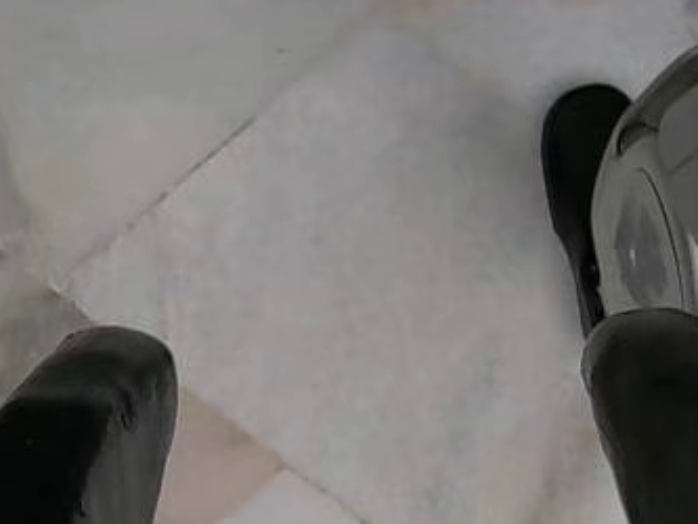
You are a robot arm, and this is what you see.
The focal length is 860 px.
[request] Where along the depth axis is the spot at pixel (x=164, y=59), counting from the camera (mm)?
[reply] It's 624mm away.
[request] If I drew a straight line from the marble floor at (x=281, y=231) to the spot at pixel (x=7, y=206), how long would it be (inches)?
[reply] The distance is about 8.5in.
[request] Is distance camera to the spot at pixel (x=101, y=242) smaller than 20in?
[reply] Nope.
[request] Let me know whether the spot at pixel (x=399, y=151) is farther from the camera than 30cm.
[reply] Yep.
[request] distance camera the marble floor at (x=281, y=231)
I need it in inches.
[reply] 25.1in.
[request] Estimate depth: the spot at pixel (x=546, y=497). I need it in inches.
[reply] About 25.3in from the camera.
